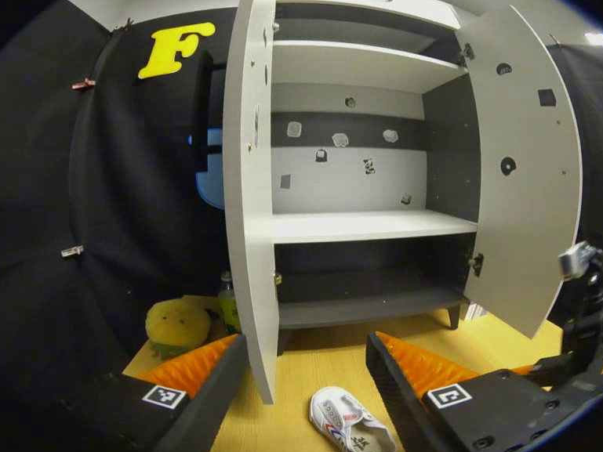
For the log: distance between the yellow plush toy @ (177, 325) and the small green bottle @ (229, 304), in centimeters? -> 15.5
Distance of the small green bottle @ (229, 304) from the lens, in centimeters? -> 59.2
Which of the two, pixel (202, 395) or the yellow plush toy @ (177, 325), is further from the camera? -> yellow plush toy @ (177, 325)
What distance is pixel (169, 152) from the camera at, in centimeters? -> 71.4
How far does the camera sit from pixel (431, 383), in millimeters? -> 79
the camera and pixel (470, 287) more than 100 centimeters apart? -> no
